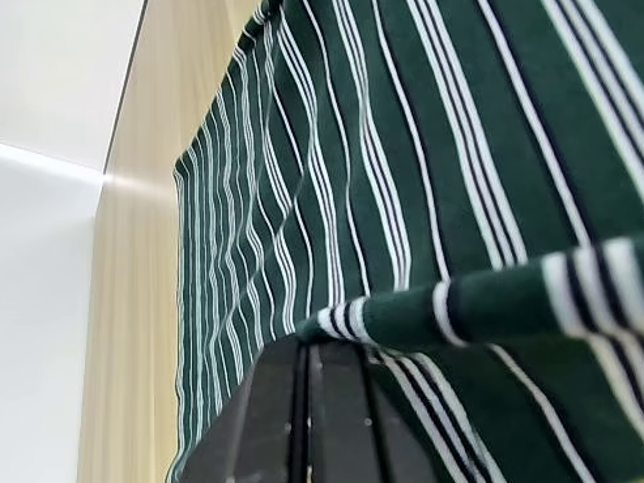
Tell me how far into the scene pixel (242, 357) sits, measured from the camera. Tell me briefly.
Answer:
Its depth is about 18.7 centimeters.
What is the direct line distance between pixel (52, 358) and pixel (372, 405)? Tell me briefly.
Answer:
I get 80.0 centimeters.
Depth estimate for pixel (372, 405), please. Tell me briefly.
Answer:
Roughly 5.9 centimeters.
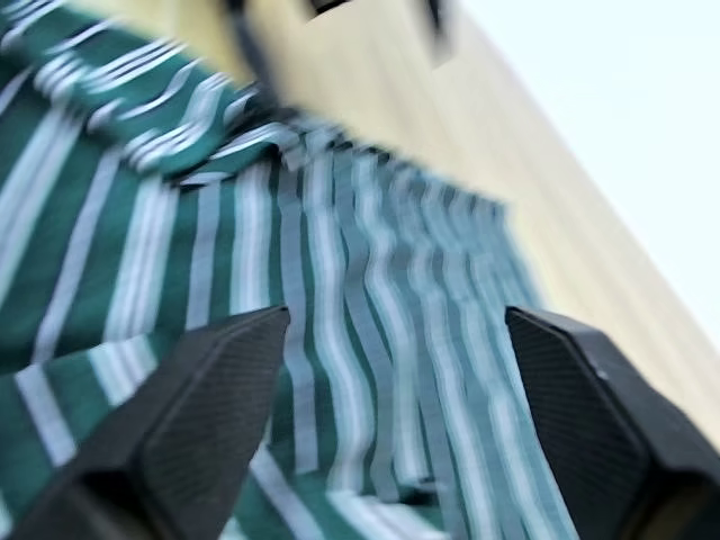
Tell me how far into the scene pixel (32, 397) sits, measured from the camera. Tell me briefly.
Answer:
Its depth is about 11.5 centimeters.
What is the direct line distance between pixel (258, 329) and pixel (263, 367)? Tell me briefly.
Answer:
I get 1.2 centimeters.
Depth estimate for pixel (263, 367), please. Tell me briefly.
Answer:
Roughly 8.6 centimeters.
